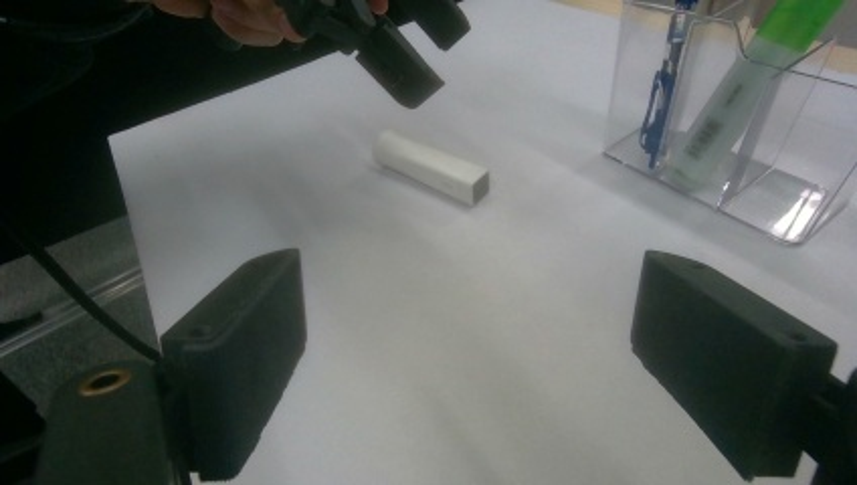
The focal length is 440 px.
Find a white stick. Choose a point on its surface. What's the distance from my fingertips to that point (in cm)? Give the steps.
Where the fingertips would meet: at (462, 268), depth ≈ 11.2 cm
White stick: at (429, 168), depth ≈ 29.1 cm
Forward = object depth − fingertip depth = 29.1 − 11.2 = 17.9 cm
Right of the fingertips ≈ -0.8 cm
Down from the fingertips ≈ -5.5 cm
Distance = √(forward² + right² + down²) = √(17.9² + (-0.8)² + (-5.5)²) = 18.7 cm
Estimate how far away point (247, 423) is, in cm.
7.2
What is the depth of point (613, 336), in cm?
20.7
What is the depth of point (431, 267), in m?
0.25
